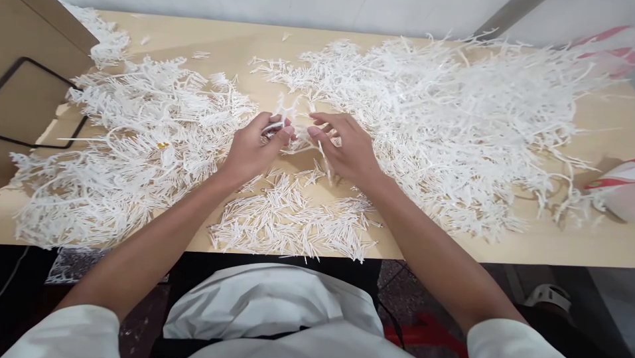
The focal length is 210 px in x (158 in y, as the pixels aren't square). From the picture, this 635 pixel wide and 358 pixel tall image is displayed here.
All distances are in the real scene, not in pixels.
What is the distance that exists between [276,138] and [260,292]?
31.8 centimetres

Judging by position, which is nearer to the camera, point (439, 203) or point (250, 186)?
point (250, 186)

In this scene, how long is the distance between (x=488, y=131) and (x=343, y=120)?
268mm

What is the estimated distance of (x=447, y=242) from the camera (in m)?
0.300

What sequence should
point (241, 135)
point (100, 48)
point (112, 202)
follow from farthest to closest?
point (100, 48) → point (112, 202) → point (241, 135)

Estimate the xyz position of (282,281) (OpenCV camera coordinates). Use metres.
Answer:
(-0.062, 0.227, 0.381)

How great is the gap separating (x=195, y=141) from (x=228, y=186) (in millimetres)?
134

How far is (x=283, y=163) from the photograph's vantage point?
33.2 centimetres

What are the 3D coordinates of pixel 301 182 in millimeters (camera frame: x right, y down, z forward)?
(-26, 6, 332)

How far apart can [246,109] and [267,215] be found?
0.239m

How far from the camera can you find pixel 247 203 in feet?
1.003

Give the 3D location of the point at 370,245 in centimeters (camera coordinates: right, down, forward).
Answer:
(7.1, 12.1, 33.4)

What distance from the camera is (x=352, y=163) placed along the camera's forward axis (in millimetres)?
284

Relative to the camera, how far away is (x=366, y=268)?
58.1cm

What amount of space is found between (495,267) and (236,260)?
1.330m

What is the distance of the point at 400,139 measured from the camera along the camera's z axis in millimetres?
381

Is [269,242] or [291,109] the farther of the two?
[269,242]

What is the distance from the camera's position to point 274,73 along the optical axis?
370mm

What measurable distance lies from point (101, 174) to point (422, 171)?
0.484 metres

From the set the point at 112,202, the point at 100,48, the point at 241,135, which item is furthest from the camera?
the point at 100,48

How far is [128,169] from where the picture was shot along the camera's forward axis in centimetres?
26.3

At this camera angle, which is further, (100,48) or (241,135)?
(100,48)

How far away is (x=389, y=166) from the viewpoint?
0.366 m
